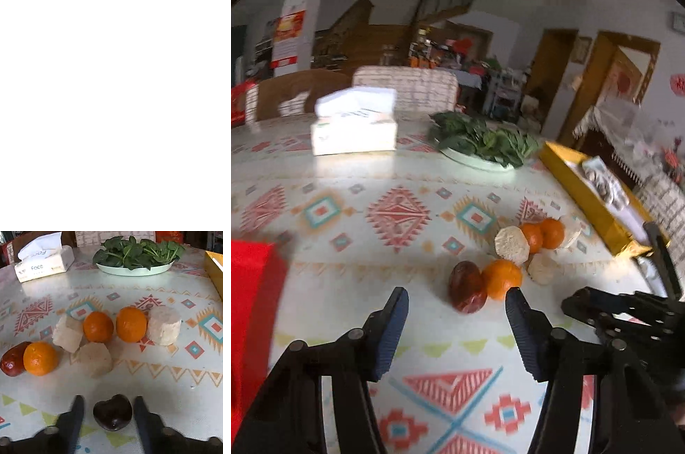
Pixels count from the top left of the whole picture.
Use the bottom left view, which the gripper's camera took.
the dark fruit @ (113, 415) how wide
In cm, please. Around 2.8 cm
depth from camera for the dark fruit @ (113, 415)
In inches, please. Around 4.1 in
